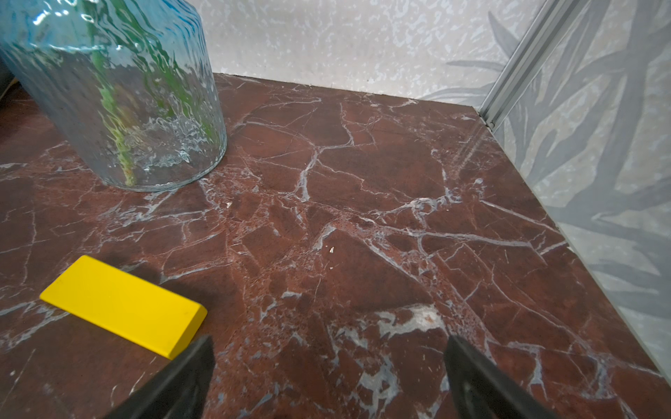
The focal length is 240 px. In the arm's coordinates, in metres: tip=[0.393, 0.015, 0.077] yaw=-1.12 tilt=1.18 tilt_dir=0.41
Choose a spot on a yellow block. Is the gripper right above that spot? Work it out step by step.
Yellow block: pixel (122, 303)
Where the gripper would land: (316, 375)
Error right in the picture ≈ -0.127 m
Error up in the picture ≈ 0.030 m
Picture right, in the arm's axes = (cos(yaw), sin(yaw)) = (cos(-1.12), sin(-1.12)) = (0.436, -0.900)
Picture up, in the arm's axes = (-sin(yaw), cos(yaw)) = (0.900, 0.436)
Move = error right × picture right + error up × picture up = -0.127 × (0.436, -0.900) + 0.030 × (0.900, 0.436) = (-0.028, 0.127) m
New position = tip + move = (0.393, 0.015) + (-0.028, 0.127) = (0.365, 0.142) m
Length of the move = √((-0.028)² + 0.127²) = 0.130 m
Lined up (within 0.02 m)? 0.130 ≥ 0.02, so no
